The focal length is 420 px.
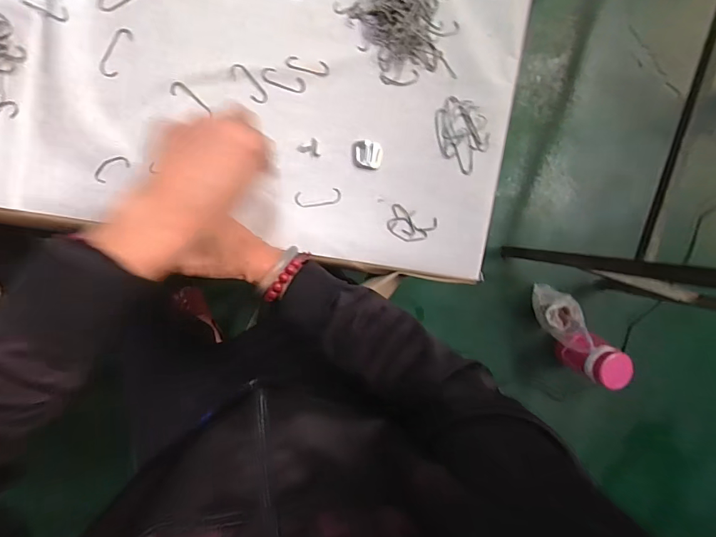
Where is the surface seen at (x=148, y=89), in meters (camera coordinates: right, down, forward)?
(-0.200, -0.170, 0.404)

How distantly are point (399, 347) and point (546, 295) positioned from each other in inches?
41.12

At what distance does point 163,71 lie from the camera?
15.94 inches

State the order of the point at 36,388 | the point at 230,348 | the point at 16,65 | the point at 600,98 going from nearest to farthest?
the point at 36,388 < the point at 16,65 < the point at 230,348 < the point at 600,98

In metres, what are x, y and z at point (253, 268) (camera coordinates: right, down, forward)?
(-0.095, 0.000, 0.385)

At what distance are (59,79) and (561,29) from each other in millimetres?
1329

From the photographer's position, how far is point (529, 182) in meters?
1.308

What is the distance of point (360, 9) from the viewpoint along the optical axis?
0.425 meters

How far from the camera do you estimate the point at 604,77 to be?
1245mm

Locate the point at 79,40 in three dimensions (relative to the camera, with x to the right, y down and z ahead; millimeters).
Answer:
(-258, -210, 391)

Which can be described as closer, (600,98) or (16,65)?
(16,65)

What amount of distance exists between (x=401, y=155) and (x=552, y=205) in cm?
104.9

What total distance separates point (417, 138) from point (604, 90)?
1.112 m

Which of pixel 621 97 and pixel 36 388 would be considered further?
pixel 621 97

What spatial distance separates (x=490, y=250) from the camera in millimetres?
1313

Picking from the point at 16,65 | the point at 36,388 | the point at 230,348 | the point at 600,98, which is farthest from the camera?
the point at 600,98

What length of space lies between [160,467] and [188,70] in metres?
0.348

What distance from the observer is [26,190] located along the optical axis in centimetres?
39.6

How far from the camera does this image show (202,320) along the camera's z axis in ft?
3.795

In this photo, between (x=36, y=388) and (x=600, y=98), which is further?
(x=600, y=98)

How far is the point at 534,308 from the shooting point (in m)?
1.344

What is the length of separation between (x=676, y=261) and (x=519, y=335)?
59.1cm

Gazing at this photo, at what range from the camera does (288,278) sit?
386 millimetres
